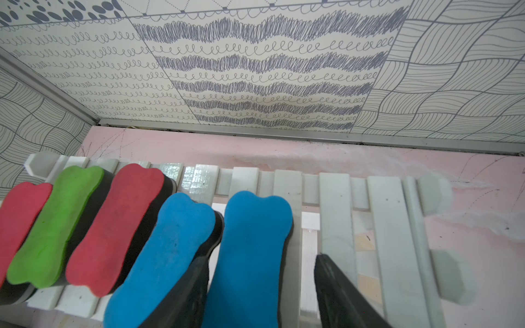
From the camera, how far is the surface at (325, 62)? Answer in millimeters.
308mm
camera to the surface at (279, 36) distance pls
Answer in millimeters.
284mm
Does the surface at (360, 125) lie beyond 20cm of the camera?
yes
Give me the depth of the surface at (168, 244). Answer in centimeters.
10.3cm
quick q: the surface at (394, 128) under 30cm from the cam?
no
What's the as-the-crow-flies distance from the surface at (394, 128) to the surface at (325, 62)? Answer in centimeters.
24.1cm
